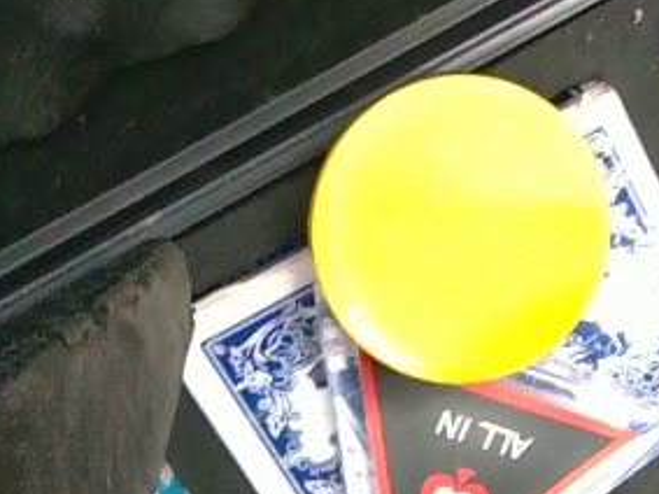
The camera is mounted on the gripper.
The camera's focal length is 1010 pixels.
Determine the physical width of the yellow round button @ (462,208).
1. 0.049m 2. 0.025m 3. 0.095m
1

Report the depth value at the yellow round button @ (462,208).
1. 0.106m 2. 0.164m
2

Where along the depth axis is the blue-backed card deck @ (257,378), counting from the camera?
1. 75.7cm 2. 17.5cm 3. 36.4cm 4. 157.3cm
2

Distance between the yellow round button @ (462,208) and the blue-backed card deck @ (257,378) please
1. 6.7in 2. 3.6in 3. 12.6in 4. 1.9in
4

